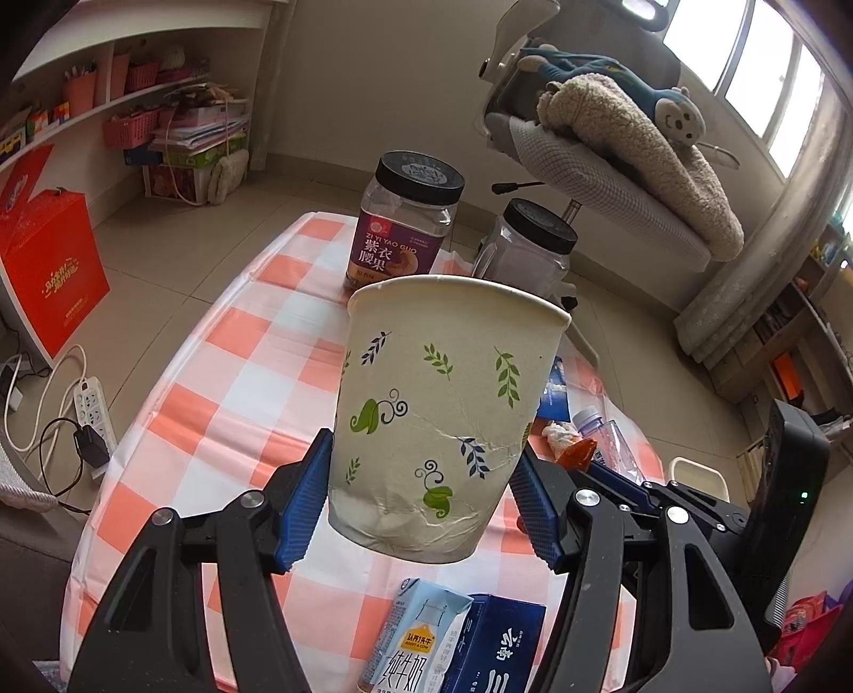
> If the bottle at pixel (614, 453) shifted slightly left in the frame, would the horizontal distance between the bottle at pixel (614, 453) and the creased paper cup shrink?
Yes
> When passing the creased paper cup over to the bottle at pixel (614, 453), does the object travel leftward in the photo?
No
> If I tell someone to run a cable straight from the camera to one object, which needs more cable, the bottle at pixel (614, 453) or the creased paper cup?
The bottle
